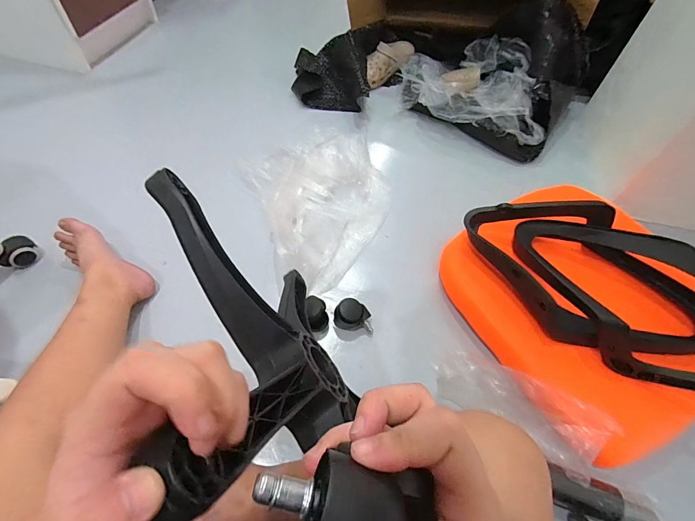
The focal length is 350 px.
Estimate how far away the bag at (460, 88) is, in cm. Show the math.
Endpoints: (401, 90), (543, 91)
True span: about 39.8 cm
Span in pixels = sqrt((543 - 401)^2 + (91 - 90)^2) = 142 px
Distance = focal length * true span / span in pixels = 350 * 39.8 / 142 = 98.1 cm
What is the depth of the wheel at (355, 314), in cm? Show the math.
Endpoints: (333, 316), (371, 316)
True span: about 7.0 cm
Span in pixels = 371 - 333 = 38 px
Distance = focal length * true span / span in pixels = 350 * 7.0 / 38 = 64.5 cm
